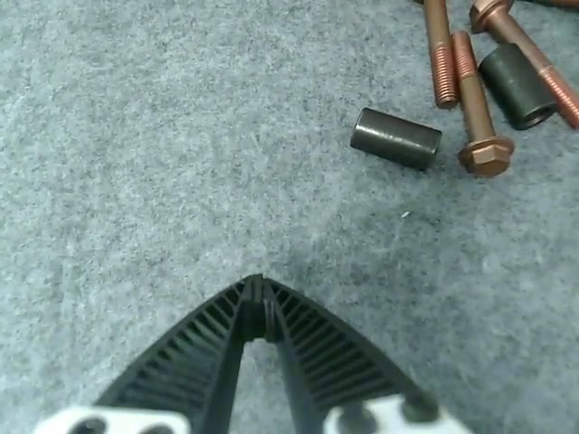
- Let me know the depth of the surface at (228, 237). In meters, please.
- 0.175 meters
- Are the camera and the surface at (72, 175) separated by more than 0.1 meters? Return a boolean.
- true
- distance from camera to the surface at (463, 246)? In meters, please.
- 0.165 meters
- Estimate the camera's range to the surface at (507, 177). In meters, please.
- 0.174 meters
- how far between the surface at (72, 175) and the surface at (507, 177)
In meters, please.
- 0.195 meters
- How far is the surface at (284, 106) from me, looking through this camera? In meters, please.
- 0.196 meters
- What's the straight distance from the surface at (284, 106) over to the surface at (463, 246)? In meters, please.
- 0.102 meters
